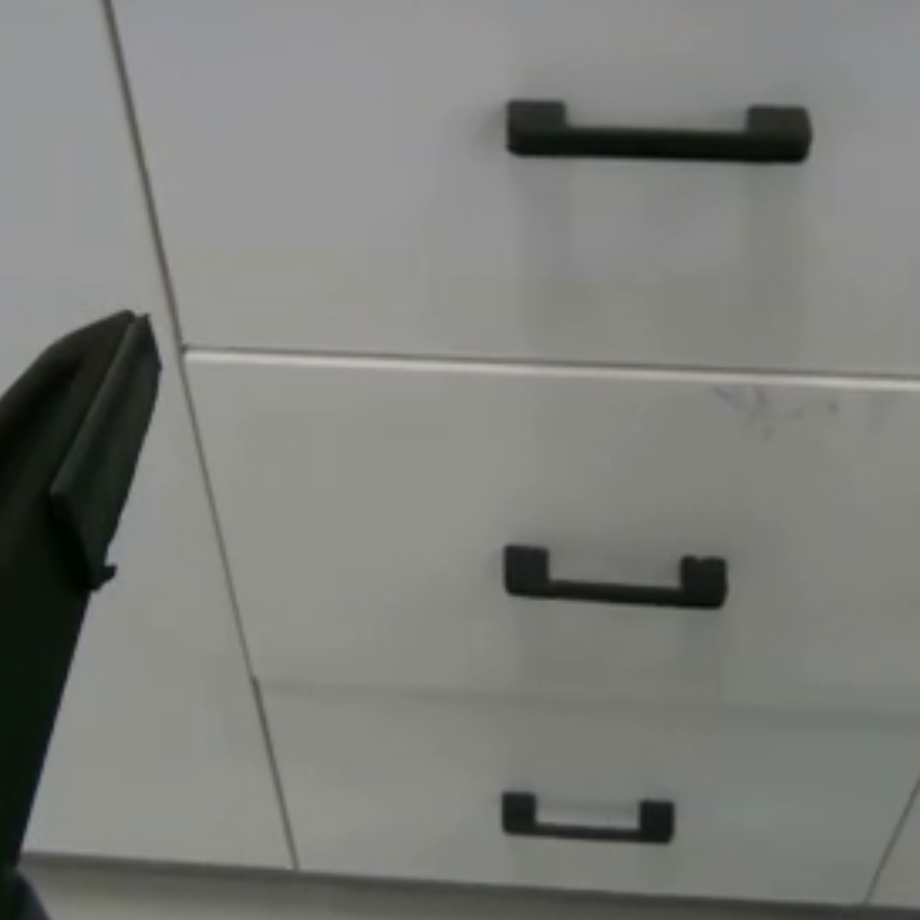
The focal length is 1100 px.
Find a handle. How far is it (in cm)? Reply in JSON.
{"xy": [766, 143], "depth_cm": 34.9}
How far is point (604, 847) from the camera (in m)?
0.652
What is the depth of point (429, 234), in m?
0.397
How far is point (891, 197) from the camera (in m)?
0.379
